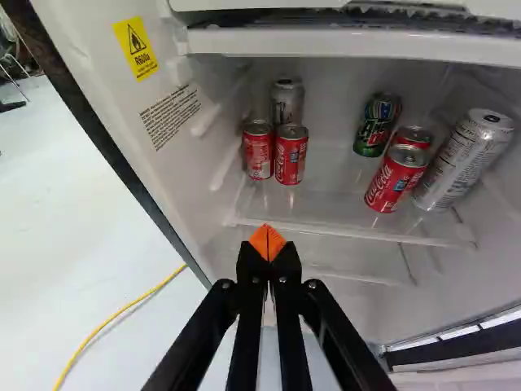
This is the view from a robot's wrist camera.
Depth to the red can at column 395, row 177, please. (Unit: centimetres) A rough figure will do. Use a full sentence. Looking through the camera, the red can at column 395, row 177 is about 28 cm away.
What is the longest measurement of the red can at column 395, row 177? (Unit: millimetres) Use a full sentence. The object referred to as the red can at column 395, row 177 is roughly 108 mm long.
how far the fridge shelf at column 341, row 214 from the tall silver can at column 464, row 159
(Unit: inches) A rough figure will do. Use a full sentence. The vector from the fridge shelf at column 341, row 214 to the tall silver can at column 464, row 159 has a length of 12 in.
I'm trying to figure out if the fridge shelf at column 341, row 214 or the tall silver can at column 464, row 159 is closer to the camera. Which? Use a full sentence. In the depth comparison of the fridge shelf at column 341, row 214 and the tall silver can at column 464, row 159, the closer one is the tall silver can.
